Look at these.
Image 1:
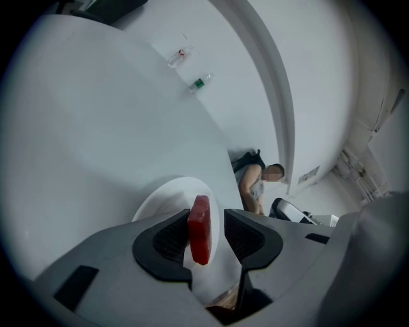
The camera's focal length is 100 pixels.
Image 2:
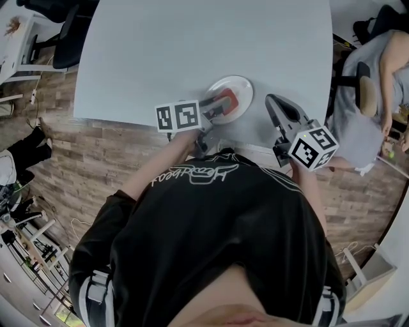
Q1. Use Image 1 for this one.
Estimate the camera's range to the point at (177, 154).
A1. Approximately 17.8 centimeters

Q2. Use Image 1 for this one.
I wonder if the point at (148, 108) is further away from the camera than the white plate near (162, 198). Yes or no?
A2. Yes

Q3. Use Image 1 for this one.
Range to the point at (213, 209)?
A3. Approximately 17.1 centimeters

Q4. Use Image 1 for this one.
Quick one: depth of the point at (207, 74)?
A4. Approximately 58.4 centimeters

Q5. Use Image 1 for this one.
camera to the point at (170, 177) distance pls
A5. Approximately 13.7 centimeters

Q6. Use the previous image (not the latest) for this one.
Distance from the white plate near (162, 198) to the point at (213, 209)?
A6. Approximately 10.7 centimeters

